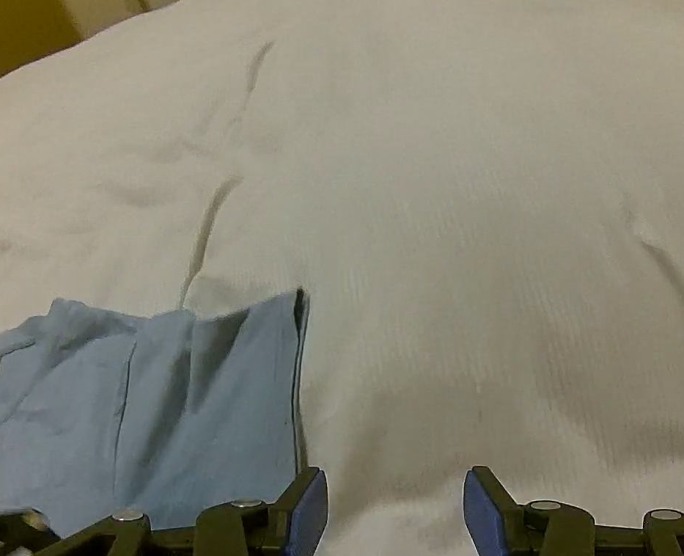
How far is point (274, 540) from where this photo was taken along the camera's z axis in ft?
0.282

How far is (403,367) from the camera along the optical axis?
0.276 metres

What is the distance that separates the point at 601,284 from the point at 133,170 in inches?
17.57

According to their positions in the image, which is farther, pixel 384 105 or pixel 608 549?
pixel 384 105

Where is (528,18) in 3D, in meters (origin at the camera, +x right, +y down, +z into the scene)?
(0.141, -0.211, 0.382)

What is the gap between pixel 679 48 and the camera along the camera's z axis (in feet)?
1.069

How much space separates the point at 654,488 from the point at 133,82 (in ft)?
2.467

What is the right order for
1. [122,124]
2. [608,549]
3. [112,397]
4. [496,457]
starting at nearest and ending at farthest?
1. [608,549]
2. [496,457]
3. [112,397]
4. [122,124]

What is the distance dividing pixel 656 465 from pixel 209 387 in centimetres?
24.2

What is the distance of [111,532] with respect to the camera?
7.9 cm

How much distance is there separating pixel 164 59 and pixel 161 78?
7.5cm

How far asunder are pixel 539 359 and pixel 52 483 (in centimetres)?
30.1

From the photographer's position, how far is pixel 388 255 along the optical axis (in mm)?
324

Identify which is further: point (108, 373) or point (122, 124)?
point (122, 124)

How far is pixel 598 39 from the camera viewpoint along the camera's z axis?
34.6 centimetres

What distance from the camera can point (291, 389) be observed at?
283mm

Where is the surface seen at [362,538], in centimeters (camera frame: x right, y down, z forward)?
(0.8, 12.1, 23.5)

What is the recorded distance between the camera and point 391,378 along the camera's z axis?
0.275m

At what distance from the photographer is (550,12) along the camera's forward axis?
0.379 meters

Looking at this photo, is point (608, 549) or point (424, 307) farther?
point (424, 307)

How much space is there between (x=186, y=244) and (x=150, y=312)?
0.064m

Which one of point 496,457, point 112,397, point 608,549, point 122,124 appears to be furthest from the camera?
point 122,124

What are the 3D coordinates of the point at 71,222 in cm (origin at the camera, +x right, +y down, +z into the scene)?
(-27.2, -6.3, 50.1)
